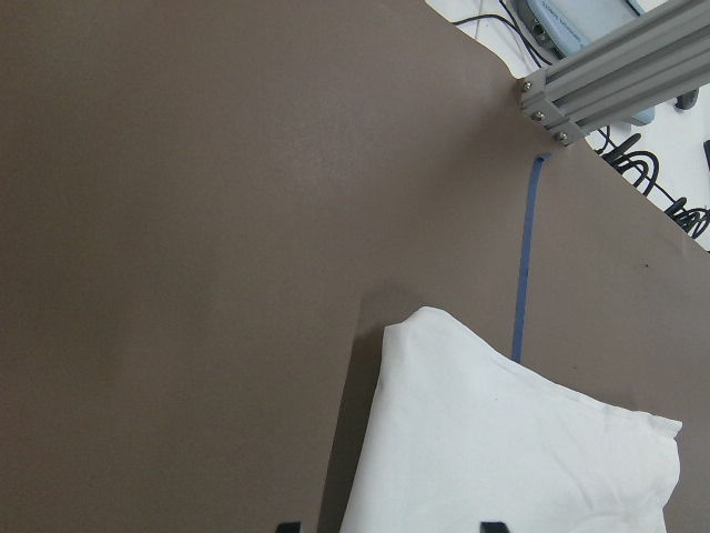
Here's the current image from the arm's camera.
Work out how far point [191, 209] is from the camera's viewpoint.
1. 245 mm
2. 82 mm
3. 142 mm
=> 1. 245 mm
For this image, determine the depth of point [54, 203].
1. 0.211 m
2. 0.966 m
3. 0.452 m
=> 1. 0.211 m
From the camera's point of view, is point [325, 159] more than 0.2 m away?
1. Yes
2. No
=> 1. Yes
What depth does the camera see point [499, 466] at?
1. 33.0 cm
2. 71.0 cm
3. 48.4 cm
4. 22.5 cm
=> 1. 33.0 cm
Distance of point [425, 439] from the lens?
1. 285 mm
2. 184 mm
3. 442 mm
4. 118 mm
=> 1. 285 mm
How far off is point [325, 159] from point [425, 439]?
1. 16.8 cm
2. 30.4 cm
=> 1. 16.8 cm
